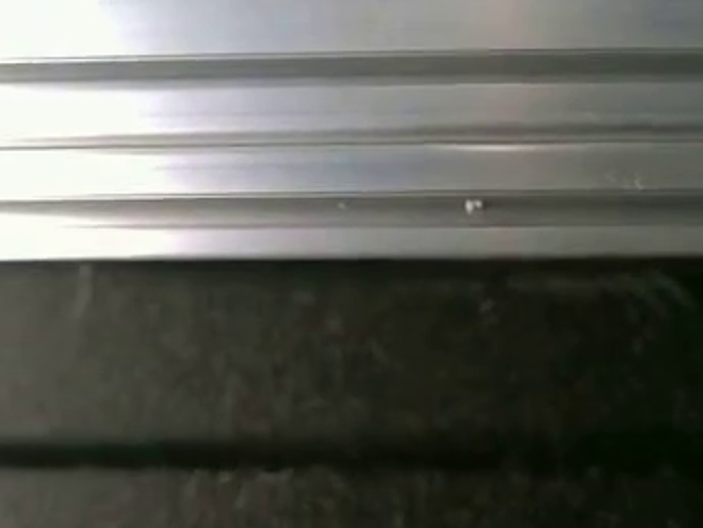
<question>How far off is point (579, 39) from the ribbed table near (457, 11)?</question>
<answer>1.4 inches</answer>
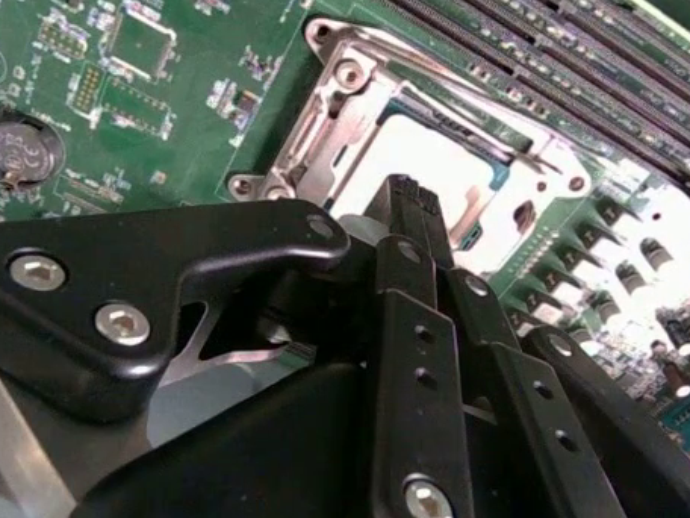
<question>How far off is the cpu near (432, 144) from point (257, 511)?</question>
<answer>5.4 inches</answer>
